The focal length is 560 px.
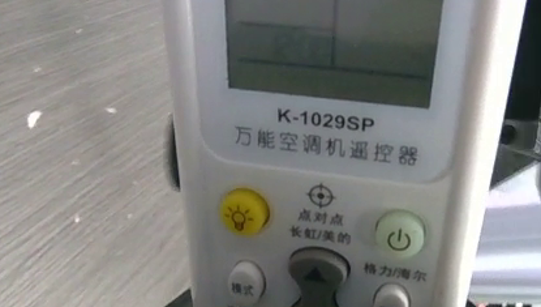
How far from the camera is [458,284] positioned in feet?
0.29

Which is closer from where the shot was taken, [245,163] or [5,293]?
[245,163]

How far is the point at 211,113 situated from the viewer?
3.47 inches

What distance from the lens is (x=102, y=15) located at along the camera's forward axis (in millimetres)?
383

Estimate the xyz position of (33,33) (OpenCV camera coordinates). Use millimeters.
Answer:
(-127, -64, 327)

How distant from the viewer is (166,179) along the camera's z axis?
43.2cm

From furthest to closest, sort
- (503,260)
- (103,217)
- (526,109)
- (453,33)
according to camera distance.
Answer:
(503,260)
(103,217)
(526,109)
(453,33)

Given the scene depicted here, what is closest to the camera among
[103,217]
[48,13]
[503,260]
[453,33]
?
[453,33]

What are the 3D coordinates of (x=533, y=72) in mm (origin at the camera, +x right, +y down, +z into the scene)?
(78, -24, 162)

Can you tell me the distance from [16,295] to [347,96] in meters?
0.27

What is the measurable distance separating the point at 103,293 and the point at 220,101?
1.000ft

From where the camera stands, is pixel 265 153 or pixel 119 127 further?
pixel 119 127

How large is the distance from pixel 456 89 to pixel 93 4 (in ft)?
1.11

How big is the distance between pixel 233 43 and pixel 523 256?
458mm

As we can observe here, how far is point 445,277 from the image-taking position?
0.09 m

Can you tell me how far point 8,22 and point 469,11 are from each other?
0.29m

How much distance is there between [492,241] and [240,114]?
44.1 centimetres

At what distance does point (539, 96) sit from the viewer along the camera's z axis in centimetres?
16.3

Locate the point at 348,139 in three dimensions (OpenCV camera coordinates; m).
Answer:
(0.012, -0.002, 0.083)

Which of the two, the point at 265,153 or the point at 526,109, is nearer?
the point at 265,153

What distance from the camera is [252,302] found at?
98mm

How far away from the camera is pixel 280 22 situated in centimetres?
8.1

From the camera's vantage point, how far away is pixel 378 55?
0.257ft
